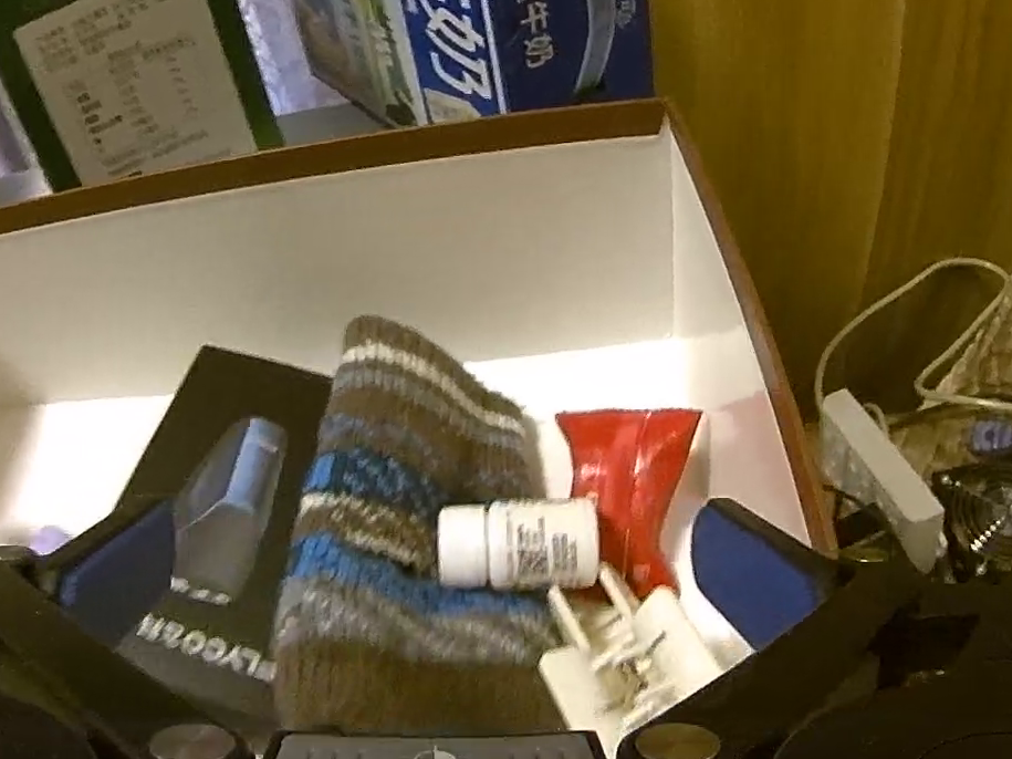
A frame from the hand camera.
If the photo were rotated 180 degrees, which side of the red tube would the striped knit sock at pixel (x=393, y=517) be on, right or left?
right
Would a left-to-right scan of this photo reach the striped knit sock at pixel (x=393, y=517) before the red tube?
yes
